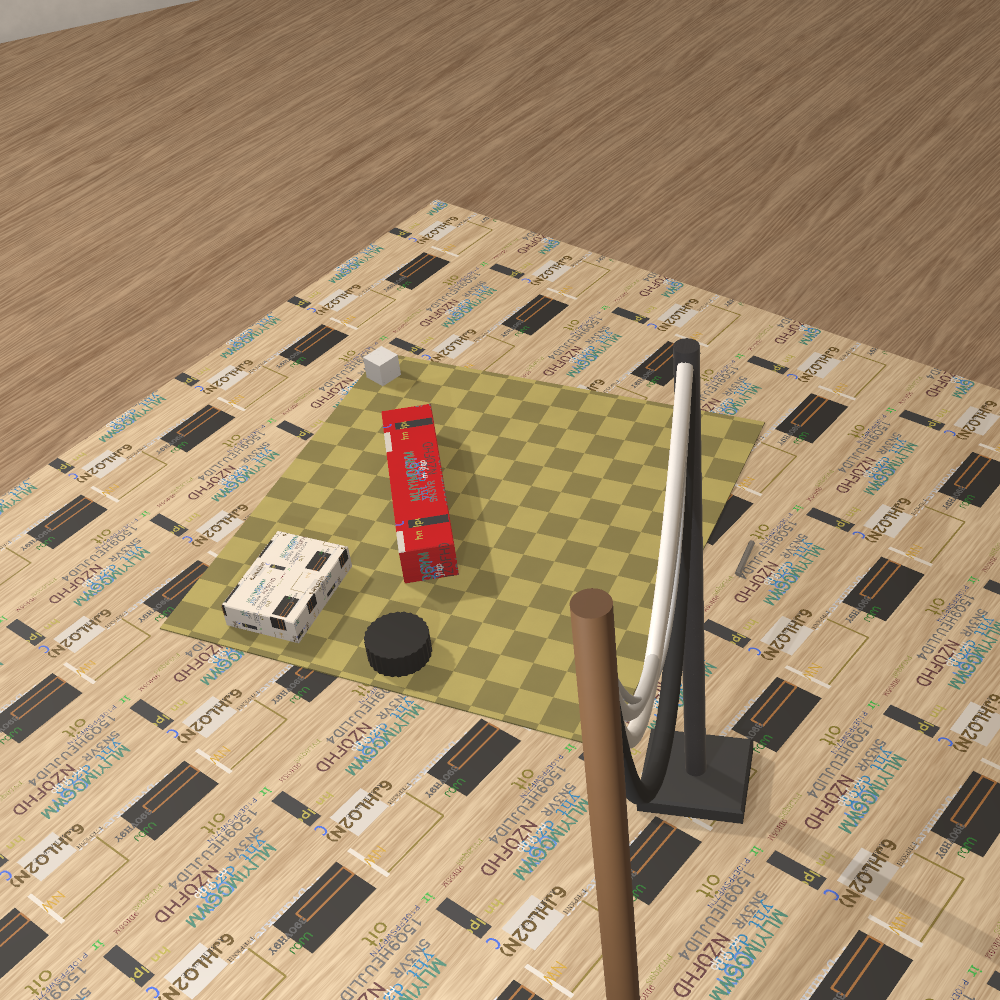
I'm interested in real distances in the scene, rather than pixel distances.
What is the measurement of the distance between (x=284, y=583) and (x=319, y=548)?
4.7cm

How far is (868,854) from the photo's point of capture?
3.492 feet

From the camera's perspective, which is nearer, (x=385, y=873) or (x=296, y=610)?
(x=385, y=873)

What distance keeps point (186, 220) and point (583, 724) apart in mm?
2631

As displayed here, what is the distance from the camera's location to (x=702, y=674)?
104.5 centimetres

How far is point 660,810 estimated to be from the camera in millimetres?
1102

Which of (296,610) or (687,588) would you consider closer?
(687,588)

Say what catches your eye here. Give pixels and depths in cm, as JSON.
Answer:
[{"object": "block", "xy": [382, 366], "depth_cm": 151.2}, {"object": "box", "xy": [287, 586], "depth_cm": 128.5}]

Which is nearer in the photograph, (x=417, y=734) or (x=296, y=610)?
(x=417, y=734)

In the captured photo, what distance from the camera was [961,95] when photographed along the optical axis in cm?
322.6

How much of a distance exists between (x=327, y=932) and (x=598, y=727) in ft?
1.50

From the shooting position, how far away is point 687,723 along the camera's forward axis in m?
1.08

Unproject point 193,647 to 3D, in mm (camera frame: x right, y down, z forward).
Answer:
(-249, 120, 1278)

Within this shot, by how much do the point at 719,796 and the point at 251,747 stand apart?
355mm

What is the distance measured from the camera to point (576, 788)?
1.13m

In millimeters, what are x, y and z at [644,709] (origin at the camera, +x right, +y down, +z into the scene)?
(75, 108, 811)

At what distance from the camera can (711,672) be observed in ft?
3.95

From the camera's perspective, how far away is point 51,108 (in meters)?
3.59
